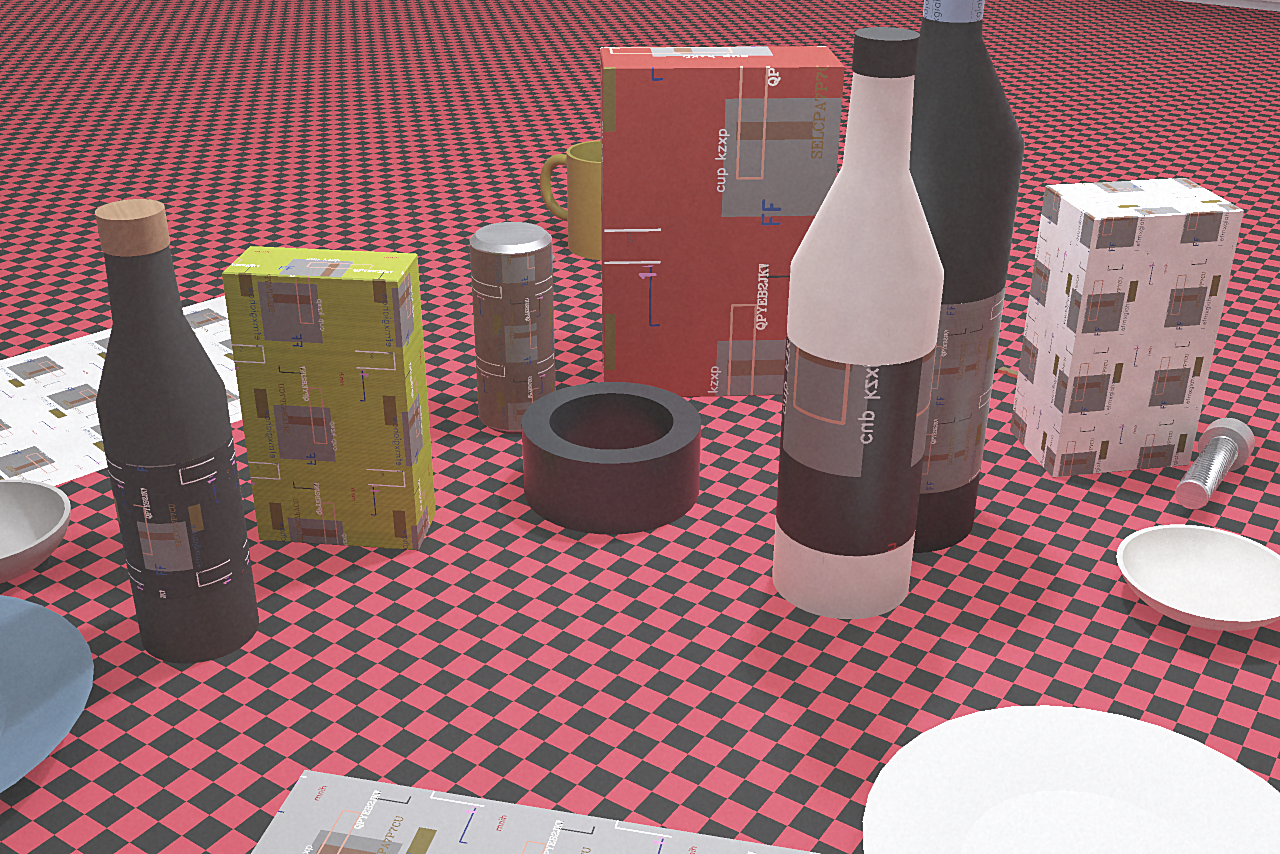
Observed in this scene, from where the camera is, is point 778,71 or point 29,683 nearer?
point 29,683

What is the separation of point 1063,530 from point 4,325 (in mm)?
810

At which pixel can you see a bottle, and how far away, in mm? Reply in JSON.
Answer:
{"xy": [859, 358], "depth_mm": 675}

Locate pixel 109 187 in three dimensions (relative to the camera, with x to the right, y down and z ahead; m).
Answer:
(-0.538, -0.243, 1.407)

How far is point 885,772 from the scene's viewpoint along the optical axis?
0.610 m

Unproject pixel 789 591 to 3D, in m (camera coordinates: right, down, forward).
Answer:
(0.081, 0.090, 0.756)

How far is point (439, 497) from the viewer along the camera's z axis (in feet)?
2.813

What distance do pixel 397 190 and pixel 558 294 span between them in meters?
0.331

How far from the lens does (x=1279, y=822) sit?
0.588 metres

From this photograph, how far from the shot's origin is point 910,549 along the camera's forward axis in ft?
2.454

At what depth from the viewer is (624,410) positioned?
2.903 ft

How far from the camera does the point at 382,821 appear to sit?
57.5 cm

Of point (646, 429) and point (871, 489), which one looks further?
point (646, 429)

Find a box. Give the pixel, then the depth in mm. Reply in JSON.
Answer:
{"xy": [1122, 323], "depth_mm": 840}

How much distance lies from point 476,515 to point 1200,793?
42.8 cm

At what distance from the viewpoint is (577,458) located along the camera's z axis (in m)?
0.803

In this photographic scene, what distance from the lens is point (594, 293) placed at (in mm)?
1159

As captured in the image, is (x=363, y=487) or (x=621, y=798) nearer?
(x=621, y=798)

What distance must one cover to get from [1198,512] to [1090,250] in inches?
6.96
